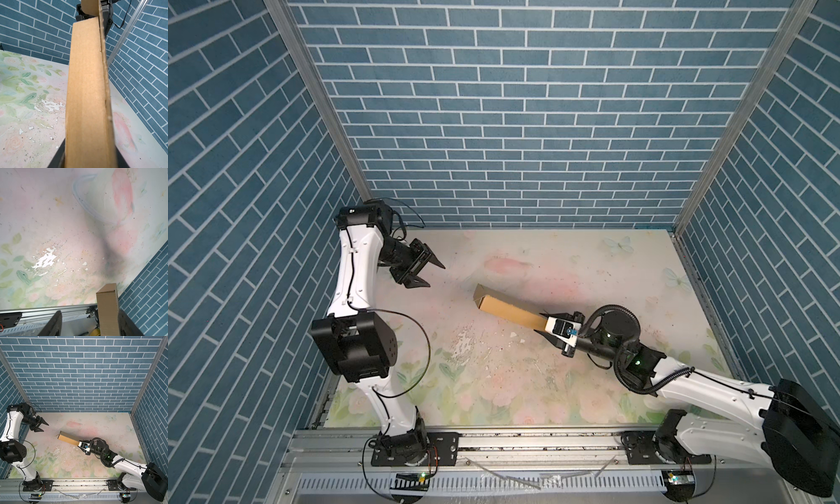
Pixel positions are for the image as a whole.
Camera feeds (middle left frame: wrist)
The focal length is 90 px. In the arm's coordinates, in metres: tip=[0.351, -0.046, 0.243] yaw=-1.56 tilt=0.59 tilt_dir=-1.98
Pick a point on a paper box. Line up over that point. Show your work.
Paper box: pixel (107, 303)
Where the gripper would land: (41, 227)
Error right in the picture ≈ 0.064 m
Error up in the picture ≈ -0.092 m
Picture right, in the arm's axes = (cos(yaw), sin(yaw)) = (cos(-1.56), sin(-1.56)) = (0.011, -1.000)
Picture up, in the arm's axes = (-sin(yaw), cos(yaw)) = (1.000, 0.011)
Move = error right * picture right + error up * picture up = 0.064 * (0.011, -1.000) + (-0.092) * (1.000, 0.011) = (-0.091, -0.065) m
New position = tip + move = (0.351, -0.046) + (-0.091, -0.065) = (0.260, -0.111) m
Length of the move = sqrt((-0.091)^2 + (-0.065)^2) = 0.112 m
Lined up before the move (within 0.02 m)? 0.112 >= 0.02, so no
